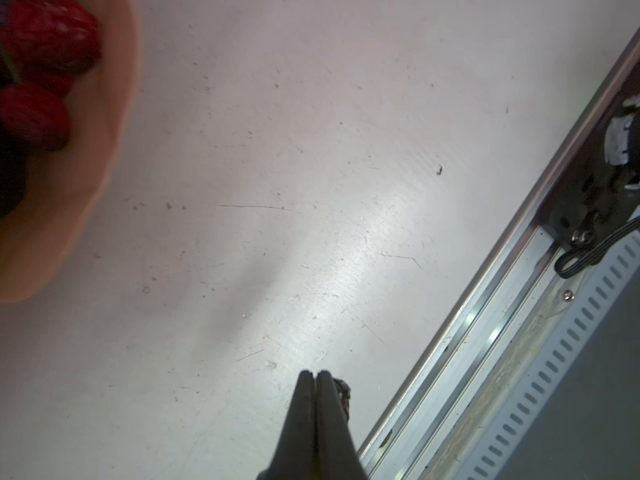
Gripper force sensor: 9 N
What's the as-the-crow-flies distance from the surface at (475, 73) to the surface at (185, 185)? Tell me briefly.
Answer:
approx 8.9 in
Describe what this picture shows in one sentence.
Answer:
A dark, pointed gripper hovers over a scuffed white surface, with a pinkish-orange container of red and dark items at the upper left and a metal rail with a black cable along the right.
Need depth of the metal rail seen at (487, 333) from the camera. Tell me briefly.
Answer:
Its depth is about 9.3 in.
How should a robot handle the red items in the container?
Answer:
Grip them gently and lift them slowly so they aren't squashed or dropped.
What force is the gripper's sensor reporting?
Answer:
The gripper's force sensor reports 9 N.
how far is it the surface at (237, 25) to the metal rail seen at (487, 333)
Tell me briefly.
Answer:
Estimated: 11.4 in.
